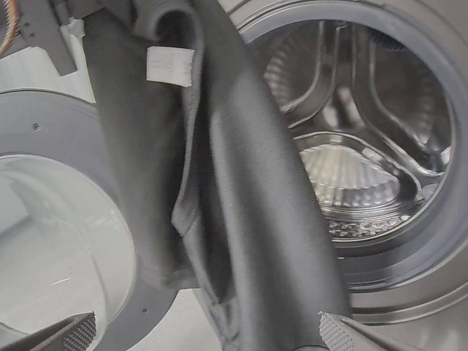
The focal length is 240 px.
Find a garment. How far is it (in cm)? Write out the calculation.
Pixel: (216, 198)
Edge pixels: (133, 237), (306, 173)
Apparent size = sqrt((306 - 133)^2 + (237 - 173)^2) = 184 px
Physical size: about 12.2 cm
Depth = focal length * physical size / apparent size = 240 * 12.2 / 184 = 15.9 cm
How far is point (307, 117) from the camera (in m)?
0.47
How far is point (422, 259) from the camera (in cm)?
19.6
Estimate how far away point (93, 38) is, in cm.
12.4
